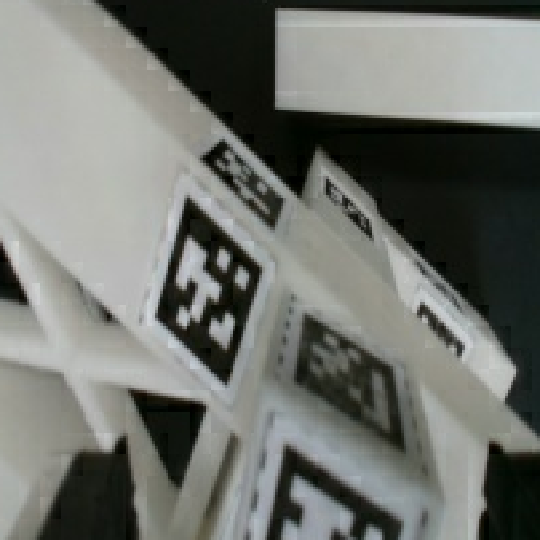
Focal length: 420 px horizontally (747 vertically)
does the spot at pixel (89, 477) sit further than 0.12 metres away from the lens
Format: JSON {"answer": false}
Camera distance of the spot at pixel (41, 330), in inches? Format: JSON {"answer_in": 4}
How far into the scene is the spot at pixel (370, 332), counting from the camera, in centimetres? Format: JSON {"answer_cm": 9}
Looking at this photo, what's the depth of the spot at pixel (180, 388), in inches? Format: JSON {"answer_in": 4}
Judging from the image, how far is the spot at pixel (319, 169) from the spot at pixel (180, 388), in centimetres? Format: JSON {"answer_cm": 7}
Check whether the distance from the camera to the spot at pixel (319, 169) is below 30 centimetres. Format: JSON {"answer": true}
